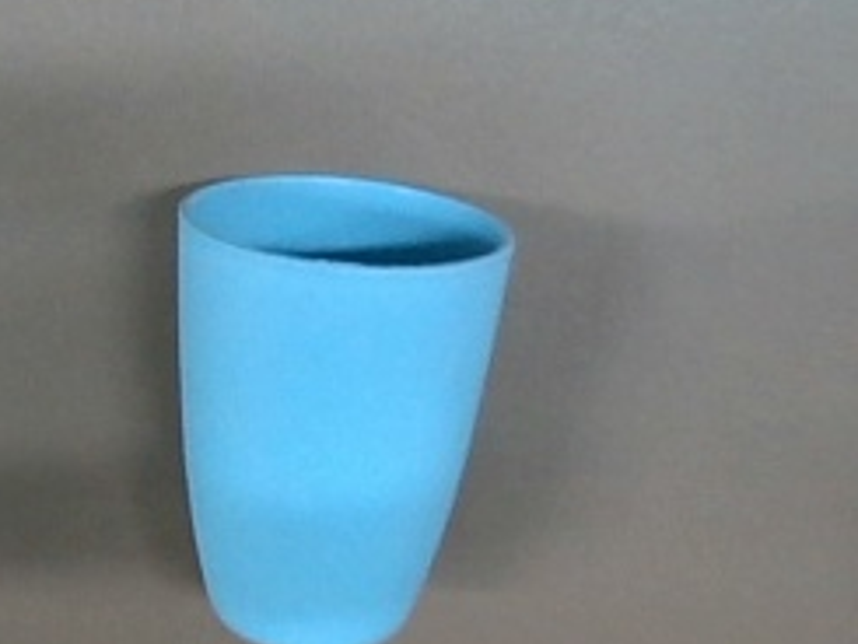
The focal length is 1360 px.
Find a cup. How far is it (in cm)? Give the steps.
Location: (330, 414)
Edge pixels: (183, 416), (478, 416)
Apparent span = 478 - 183 = 295 px
Actual span ≈ 6.8 cm
Depth = focal length * actual span / apparent span = 1360 * 6.8 / 295 = 31.3 cm
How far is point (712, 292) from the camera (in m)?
0.353
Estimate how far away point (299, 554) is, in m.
0.315
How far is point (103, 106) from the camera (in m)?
0.335
